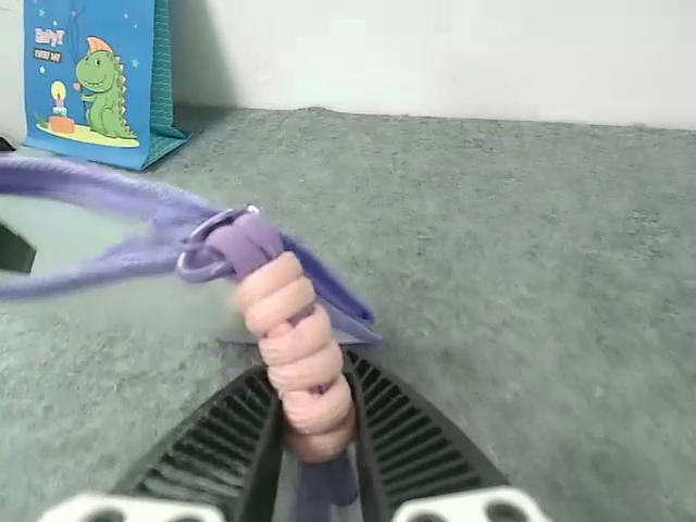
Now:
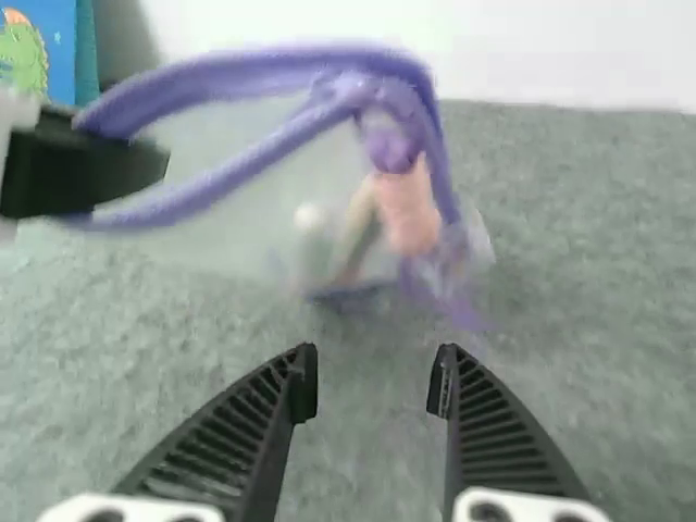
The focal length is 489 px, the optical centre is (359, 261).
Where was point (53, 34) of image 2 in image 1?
[131, 60]
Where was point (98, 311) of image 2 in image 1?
[159, 338]
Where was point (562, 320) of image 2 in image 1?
[671, 377]
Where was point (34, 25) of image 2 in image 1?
[114, 51]
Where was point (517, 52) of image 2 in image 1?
[609, 69]
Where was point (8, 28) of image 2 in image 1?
[91, 55]
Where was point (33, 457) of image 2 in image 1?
[84, 492]
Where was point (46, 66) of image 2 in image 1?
[123, 89]
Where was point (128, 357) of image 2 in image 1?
[186, 389]
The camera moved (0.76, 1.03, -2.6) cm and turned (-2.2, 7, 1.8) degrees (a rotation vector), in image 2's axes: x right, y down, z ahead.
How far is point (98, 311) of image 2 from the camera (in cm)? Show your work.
Match in image 1: (159, 338)
Lens distortion: small
With the camera's turn undone = (159, 338) rotated by (2.2, -7, -1.8) degrees = (89, 330)
Shift in y = 330 − 311 = 19 px
Pixels from centre = 330 − 261 = 69 px
Depth = (focal length × move down − pixels from centre × move ahead) / shift = (489 × 1.03 − 69 × (-2.6)) / 19 = (503.67 − (-179.4)) / 19 = 683.07 / 19 = 36.0 cm
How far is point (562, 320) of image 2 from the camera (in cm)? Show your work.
Match in image 1: (671, 377)
Lens distortion: small
With the camera's turn undone = (671, 377) rotated by (2.2, -7, -1.8) degrees = (594, 342)
Shift in x = 594 − 562 = 32 px
Pixels from centre = 594 − 359 = 235 px
Depth = (focal length × move right − pixels from centre × move ahead) / shift = (489 × 0.76 − 235 × (-2.6)) / 32 = (371.64 − (-611)) / 32 = 982.64 / 32 = 30.7 cm
